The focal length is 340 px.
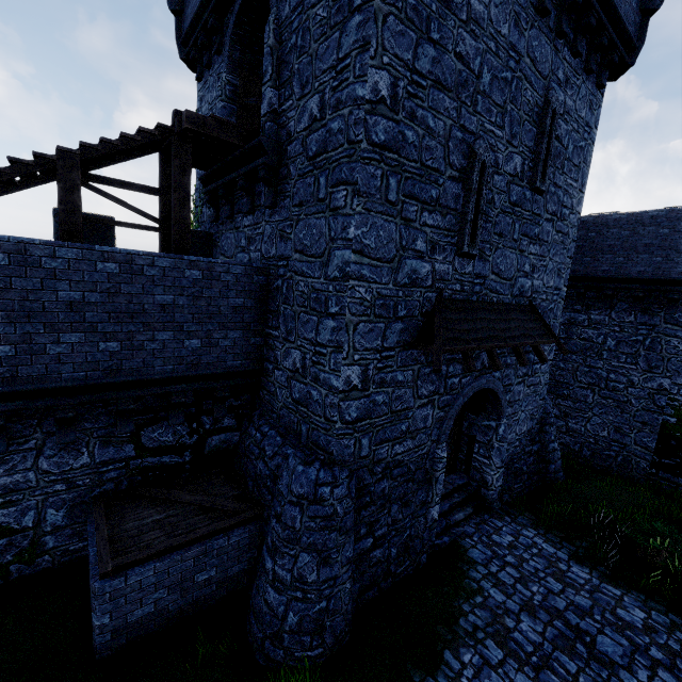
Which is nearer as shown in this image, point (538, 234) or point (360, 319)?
point (360, 319)

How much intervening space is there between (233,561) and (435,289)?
702 centimetres

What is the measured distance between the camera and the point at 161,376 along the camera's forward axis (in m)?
7.18

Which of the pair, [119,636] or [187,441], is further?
[187,441]

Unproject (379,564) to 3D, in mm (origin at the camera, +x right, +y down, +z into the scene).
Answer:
(835, 4790, 7316)

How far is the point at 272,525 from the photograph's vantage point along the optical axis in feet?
21.4

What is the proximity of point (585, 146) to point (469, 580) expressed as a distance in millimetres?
12724

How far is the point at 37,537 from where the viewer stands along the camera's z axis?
6.84 meters

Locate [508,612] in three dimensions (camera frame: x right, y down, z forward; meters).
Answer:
(3.49, 5.64, 7.09)

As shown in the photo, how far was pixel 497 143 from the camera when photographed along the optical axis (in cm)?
777

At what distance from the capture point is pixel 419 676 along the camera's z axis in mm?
5684

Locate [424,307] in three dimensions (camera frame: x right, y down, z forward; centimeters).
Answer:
(179, -72, 728)

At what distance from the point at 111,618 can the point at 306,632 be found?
3.26 metres

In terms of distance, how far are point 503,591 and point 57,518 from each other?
966cm

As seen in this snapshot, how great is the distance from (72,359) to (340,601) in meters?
6.56

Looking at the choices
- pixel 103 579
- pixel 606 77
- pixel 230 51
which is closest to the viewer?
pixel 103 579

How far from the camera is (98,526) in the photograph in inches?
254

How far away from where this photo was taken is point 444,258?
7.39 metres

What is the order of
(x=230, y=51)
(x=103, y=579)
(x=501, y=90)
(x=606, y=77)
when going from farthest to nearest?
(x=606, y=77), (x=230, y=51), (x=501, y=90), (x=103, y=579)

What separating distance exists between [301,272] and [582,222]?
14045 mm

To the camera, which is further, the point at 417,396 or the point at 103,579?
the point at 417,396

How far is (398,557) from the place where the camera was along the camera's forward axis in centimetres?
771

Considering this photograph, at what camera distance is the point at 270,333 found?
8.31 meters
